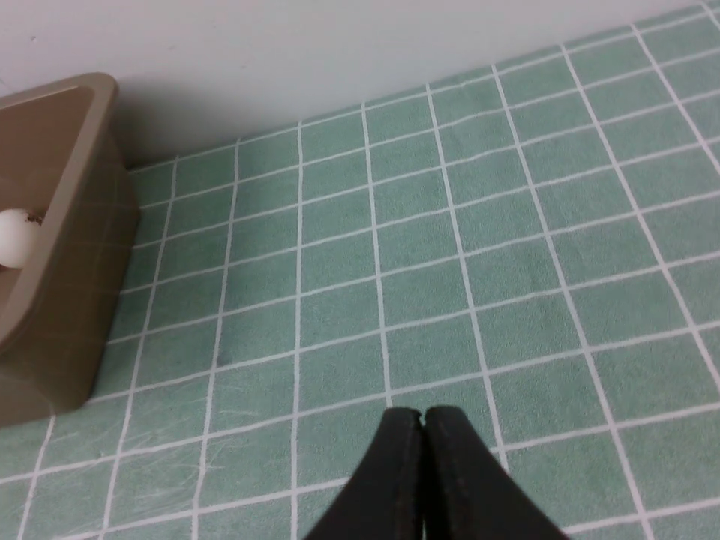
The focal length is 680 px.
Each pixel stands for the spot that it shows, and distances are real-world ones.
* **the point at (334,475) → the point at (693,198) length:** 0.235 meters
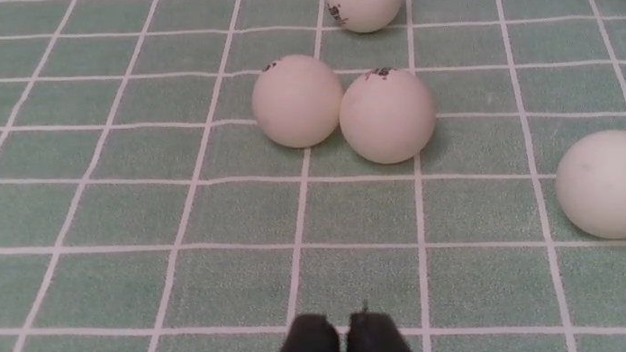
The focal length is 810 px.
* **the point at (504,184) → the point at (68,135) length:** 0.188 meters
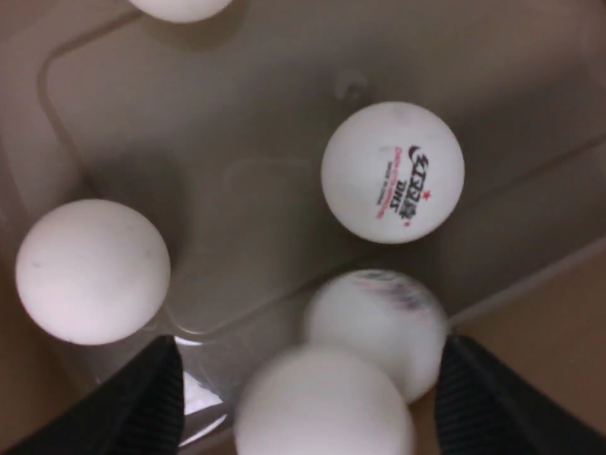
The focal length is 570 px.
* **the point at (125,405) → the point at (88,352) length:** 0.108 meters
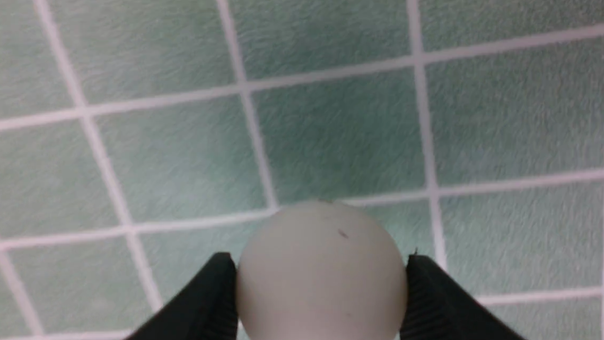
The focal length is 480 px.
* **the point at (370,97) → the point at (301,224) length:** 0.047 meters
